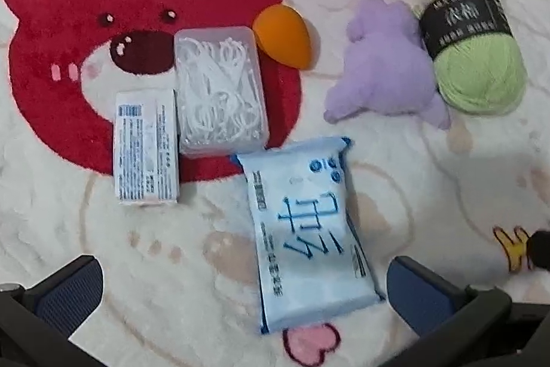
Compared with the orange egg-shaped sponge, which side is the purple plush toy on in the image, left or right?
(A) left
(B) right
B
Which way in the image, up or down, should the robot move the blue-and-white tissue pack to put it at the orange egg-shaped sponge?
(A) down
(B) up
B
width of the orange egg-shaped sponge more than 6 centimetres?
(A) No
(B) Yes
A
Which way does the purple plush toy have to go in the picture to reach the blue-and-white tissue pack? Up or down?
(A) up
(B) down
B
